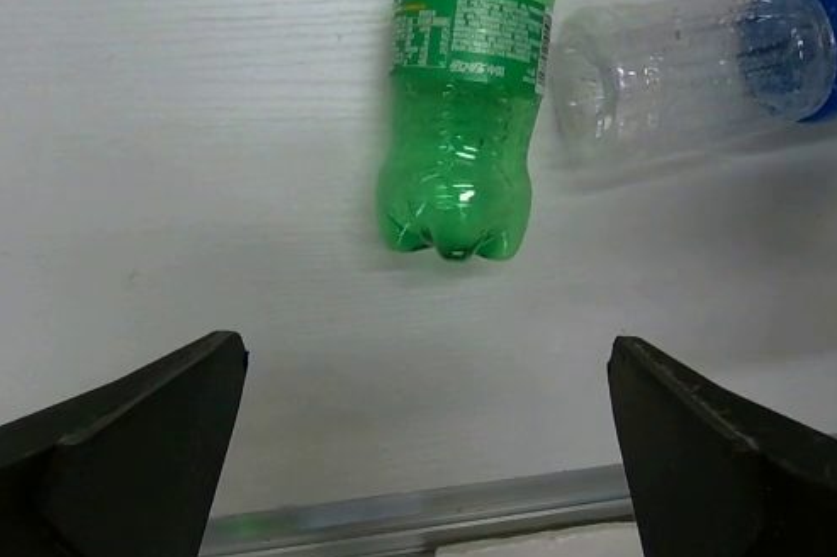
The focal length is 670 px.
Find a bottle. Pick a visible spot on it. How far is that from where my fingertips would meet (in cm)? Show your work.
Where the fingertips would meet: pixel (423, 349), depth ≈ 14.9 cm
Bottle: pixel (472, 5), depth ≈ 23.1 cm
Forward = object depth − fingertip depth = 23.1 − 14.9 = 8.2 cm
Right of the fingertips ≈ 1.4 cm
Down from the fingertips ≈ -11.0 cm
Distance = √(forward² + right² + down²) = √(8.2² + 1.4² + (-11.0)²) = 13.8 cm
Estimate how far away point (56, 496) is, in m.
0.08
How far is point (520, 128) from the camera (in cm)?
25.4
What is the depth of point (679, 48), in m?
0.30
